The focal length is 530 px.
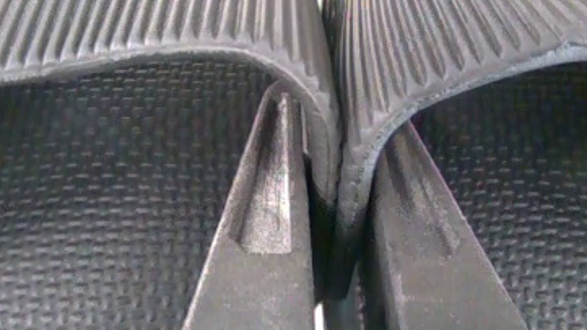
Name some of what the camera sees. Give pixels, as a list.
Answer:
- black slippers (181,7)

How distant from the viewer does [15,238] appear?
110 millimetres

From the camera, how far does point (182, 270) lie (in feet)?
0.36

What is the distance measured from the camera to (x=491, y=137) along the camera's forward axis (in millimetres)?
120

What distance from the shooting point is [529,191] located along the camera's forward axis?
11.8 centimetres

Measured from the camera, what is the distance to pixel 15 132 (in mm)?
117

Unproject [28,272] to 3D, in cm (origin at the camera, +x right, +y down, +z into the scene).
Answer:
(-5.3, 2.1, 10.8)

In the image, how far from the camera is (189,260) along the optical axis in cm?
11.0

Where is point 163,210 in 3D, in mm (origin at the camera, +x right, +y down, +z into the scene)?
(-28, 10, 114)

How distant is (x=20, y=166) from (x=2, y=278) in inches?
0.94

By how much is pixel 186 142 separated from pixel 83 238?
0.03 meters

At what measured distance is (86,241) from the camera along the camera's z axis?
111 millimetres

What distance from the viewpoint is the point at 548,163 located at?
0.12m

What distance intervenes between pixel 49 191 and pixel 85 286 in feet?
0.07
